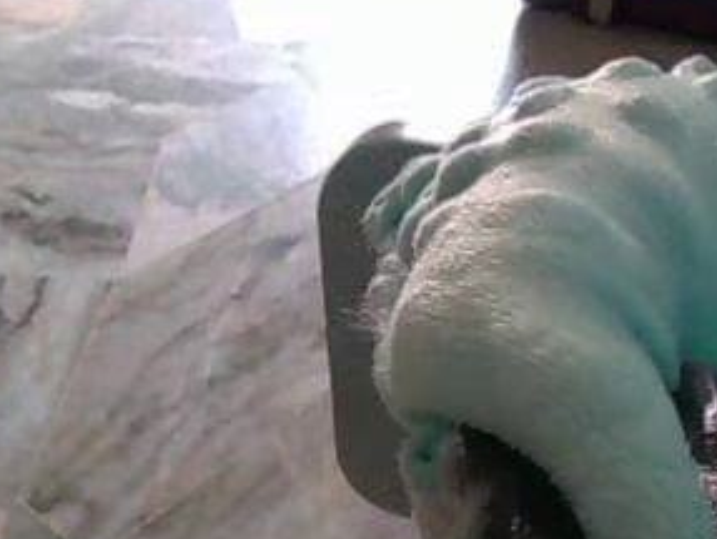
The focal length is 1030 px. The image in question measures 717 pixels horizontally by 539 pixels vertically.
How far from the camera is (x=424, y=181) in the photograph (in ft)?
0.444

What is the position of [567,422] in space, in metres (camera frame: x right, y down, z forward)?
(0.014, 0.010, 0.067)

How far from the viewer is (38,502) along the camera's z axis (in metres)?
1.071

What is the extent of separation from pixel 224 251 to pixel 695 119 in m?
1.267

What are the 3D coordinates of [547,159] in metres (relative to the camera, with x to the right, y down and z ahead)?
(0.020, -0.012, 0.109)

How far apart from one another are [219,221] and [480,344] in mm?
1363

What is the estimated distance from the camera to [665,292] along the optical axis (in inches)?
3.75

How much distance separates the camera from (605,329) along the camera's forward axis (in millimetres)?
76

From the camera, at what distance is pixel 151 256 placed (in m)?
1.366

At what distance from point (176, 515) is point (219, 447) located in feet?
0.308

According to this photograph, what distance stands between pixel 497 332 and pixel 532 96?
0.205 feet

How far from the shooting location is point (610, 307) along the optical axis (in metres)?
0.081

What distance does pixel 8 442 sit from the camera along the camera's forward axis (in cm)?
113.2

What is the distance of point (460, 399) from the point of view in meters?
0.075

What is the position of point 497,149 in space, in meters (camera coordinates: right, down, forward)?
(0.016, -0.013, 0.116)

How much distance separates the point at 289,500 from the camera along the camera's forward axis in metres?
1.069

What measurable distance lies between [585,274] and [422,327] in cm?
1.4

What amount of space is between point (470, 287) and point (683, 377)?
2.1cm
